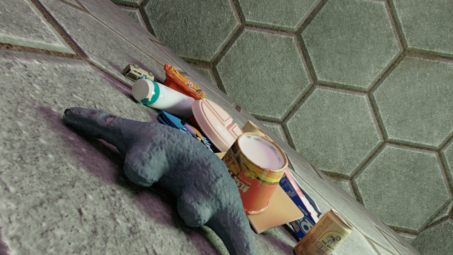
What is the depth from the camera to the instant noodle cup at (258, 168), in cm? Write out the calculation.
Opposite edges: (237, 137), (268, 206)
Physical span across the line of sight ≈ 14.8 cm
Span in the image = √((268 - 237)² + (206 - 137)²) = 76 px
Focal length ≈ 320 px
Depth = focal length · physical span / span in the image = 320 · 14.8 / 76 = 62.3 cm
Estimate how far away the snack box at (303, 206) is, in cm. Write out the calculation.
Opposite edges: (286, 169), (299, 240)
Physical span across the line of sight ≈ 17.2 cm
Span in the image = √((299 - 286)² + (240 - 169)²) = 72 px
Depth = focal length · physical span / span in the image = 320 · 17.2 / 72 = 76.4 cm
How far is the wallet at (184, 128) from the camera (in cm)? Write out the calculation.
Opposite edges: (157, 114), (210, 143)
Physical span across the line of sight ≈ 14.8 cm
Span in the image = √((210 - 157)² + (143 - 114)²) = 60 px
Depth = focal length · physical span / span in the image = 320 · 14.8 / 60 = 78.9 cm
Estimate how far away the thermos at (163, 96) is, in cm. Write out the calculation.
Opposite edges: (131, 87), (191, 107)
Physical span across the line of sight ≈ 16.8 cm
Span in the image = √((191 - 131)² + (107 - 87)²) = 63 px
Depth = focal length · physical span / span in the image = 320 · 16.8 / 63 = 85.3 cm
